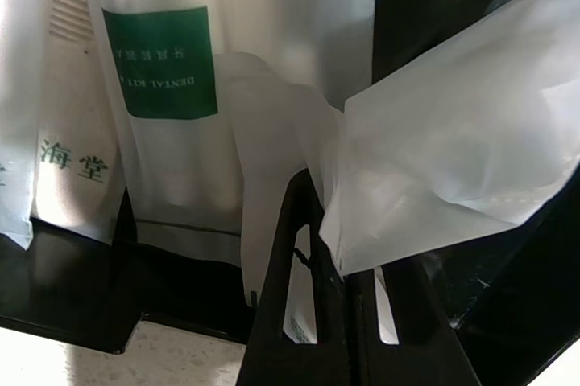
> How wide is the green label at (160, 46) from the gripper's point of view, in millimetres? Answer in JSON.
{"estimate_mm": 25}
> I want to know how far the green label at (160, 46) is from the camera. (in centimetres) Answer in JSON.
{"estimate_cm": 13.3}
